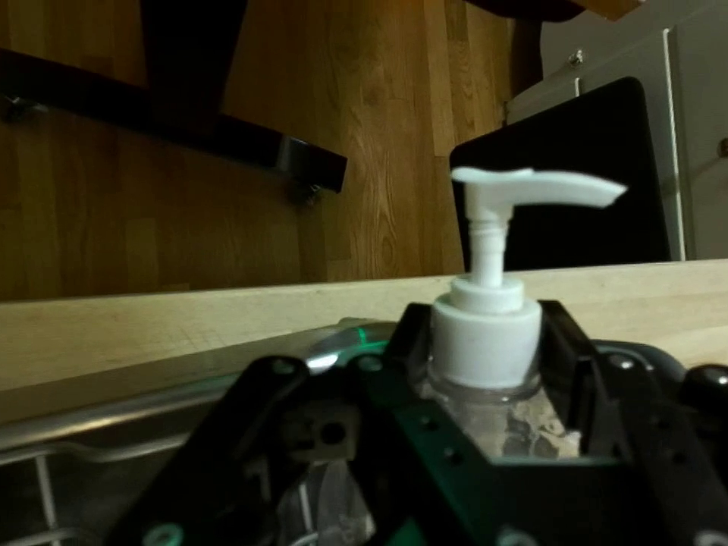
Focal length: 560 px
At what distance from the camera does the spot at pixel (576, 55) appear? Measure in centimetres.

Approx. 109.3 centimetres.

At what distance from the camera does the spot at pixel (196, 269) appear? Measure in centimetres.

Approx. 110.6 centimetres.

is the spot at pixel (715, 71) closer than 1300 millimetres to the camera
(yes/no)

Yes.

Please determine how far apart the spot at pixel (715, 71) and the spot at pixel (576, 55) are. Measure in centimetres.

Approx. 32.2 centimetres.

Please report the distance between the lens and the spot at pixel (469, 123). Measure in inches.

Approx. 51.4 inches.

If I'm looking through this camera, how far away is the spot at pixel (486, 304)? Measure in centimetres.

Approx. 14.2 centimetres.

